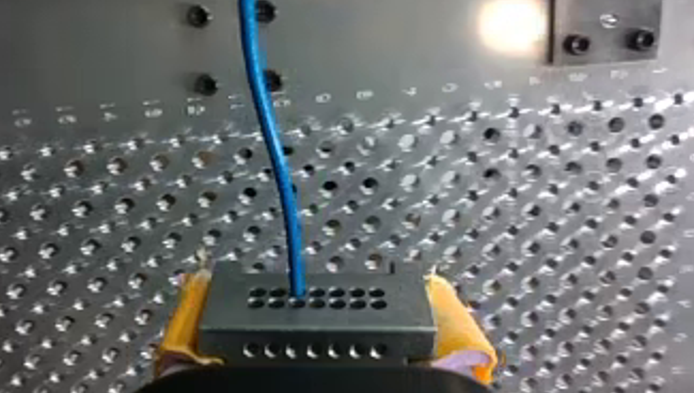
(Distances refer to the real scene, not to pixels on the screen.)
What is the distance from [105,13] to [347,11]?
0.107 m

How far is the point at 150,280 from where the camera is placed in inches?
12.56

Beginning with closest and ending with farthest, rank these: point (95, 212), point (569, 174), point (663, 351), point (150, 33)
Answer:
point (150, 33)
point (95, 212)
point (569, 174)
point (663, 351)

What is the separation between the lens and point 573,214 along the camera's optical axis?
33.2 centimetres

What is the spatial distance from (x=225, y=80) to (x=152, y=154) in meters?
0.050

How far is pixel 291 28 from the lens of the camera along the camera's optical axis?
0.957ft

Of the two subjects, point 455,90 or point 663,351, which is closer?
point 455,90

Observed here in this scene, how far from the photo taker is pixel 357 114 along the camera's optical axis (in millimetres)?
306

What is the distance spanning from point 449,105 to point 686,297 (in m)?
0.168

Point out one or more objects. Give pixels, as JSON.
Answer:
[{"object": "dark grey connector", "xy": [317, 312]}, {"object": "blue cable", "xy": [272, 133]}]

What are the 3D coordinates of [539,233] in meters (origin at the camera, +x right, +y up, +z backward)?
(0.097, -0.019, -0.333)

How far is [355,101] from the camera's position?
0.304 metres

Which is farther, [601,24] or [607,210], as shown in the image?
[607,210]

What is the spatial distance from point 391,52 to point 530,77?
6.7cm

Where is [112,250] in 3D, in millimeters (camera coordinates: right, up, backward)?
(-116, -27, -312)

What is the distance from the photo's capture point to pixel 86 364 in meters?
0.328

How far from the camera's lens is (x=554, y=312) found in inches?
13.66

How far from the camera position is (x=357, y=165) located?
12.32 inches
